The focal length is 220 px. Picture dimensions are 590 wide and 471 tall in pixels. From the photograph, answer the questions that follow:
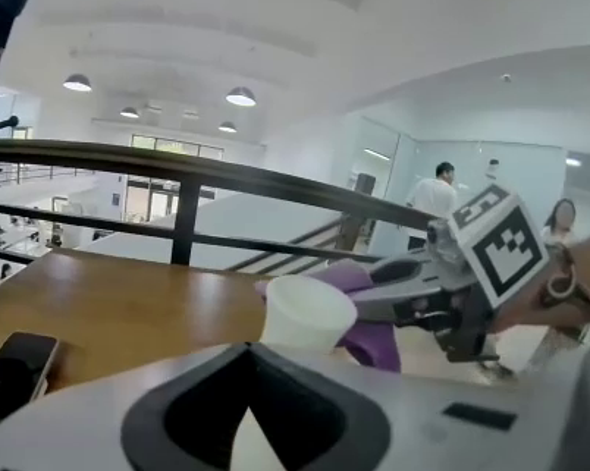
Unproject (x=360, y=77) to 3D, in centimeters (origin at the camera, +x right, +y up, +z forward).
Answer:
(87.5, 189.4, 239.3)

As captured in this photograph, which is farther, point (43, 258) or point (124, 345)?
point (43, 258)

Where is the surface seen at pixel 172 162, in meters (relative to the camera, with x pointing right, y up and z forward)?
(-0.313, 0.197, 0.500)

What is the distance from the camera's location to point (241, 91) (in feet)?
10.387

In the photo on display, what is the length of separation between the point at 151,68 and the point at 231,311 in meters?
5.126

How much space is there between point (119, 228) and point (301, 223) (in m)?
1.914

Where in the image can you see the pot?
(304, 313)

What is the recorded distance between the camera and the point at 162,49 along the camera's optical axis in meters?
2.848

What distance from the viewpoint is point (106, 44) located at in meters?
2.312

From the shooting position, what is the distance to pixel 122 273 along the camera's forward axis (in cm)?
39.5

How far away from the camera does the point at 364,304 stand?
204mm

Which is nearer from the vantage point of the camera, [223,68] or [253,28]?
[253,28]

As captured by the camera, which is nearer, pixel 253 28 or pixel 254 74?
pixel 253 28

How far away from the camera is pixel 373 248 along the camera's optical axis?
3989 mm

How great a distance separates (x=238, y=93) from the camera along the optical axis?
10.323ft

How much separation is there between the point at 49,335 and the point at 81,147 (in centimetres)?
49.2

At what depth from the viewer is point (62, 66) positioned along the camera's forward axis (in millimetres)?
2120

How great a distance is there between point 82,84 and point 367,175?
190.58 inches
